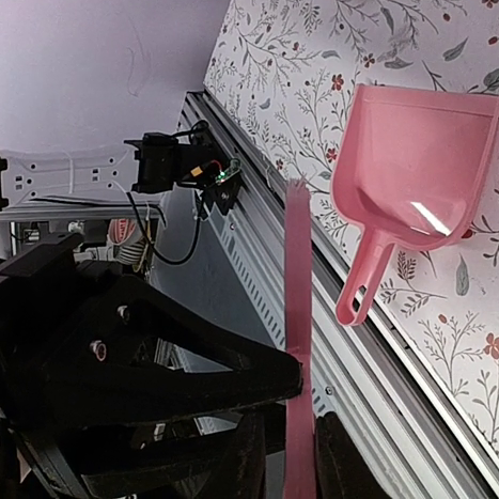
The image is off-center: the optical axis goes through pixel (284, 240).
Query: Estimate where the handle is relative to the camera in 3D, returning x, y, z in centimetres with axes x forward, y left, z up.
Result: 28.7, -7.2, -1.0
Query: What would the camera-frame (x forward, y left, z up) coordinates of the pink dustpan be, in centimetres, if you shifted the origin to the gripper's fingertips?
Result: 19.4, -10.2, 10.6
